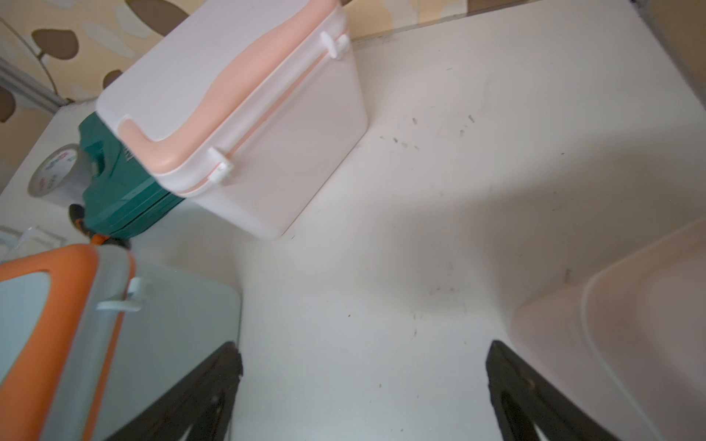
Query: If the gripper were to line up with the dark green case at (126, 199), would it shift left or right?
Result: left
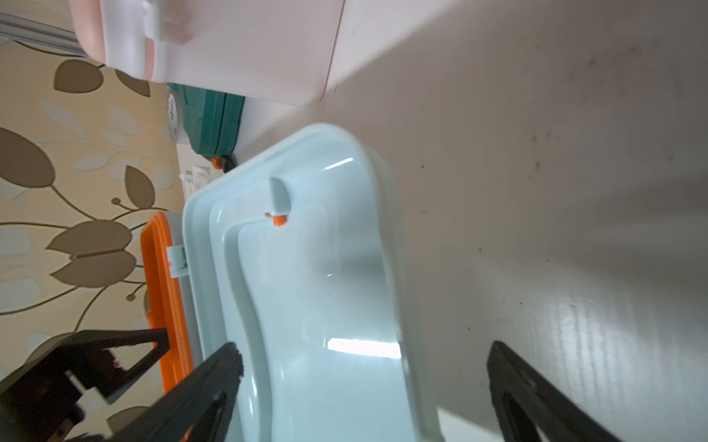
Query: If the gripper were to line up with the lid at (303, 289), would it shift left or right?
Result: left
